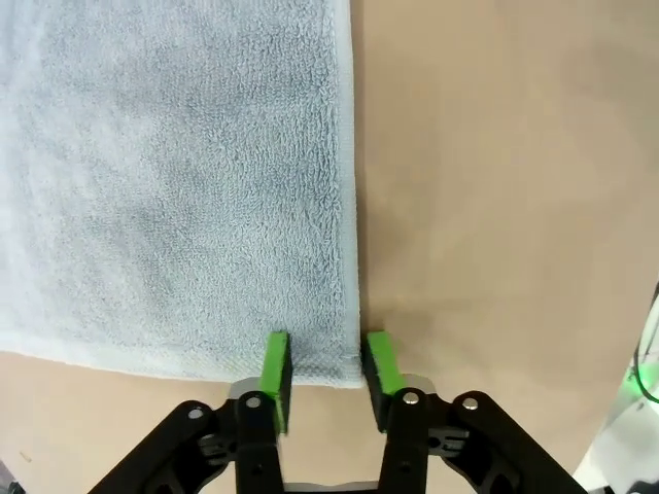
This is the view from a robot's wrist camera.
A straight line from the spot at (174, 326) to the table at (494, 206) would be 14.5 centimeters long.
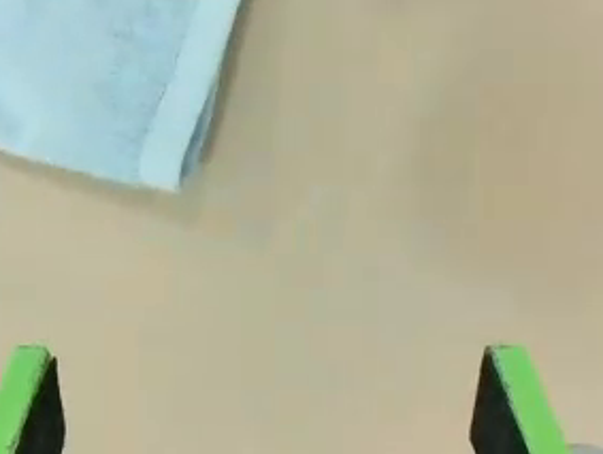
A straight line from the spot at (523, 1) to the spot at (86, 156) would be 20.9 centimeters long.
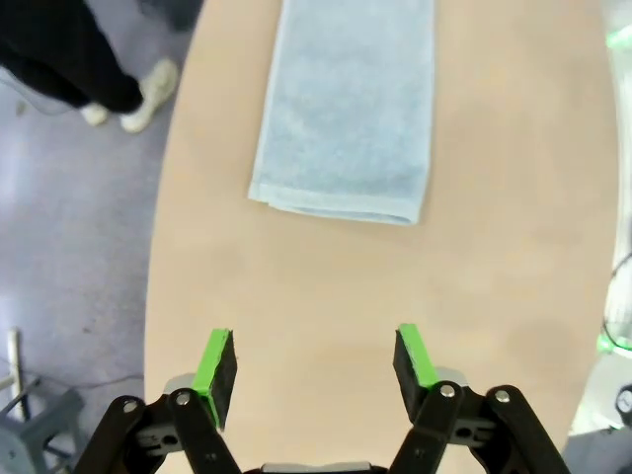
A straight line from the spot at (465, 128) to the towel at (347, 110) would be 13.7 centimeters long.
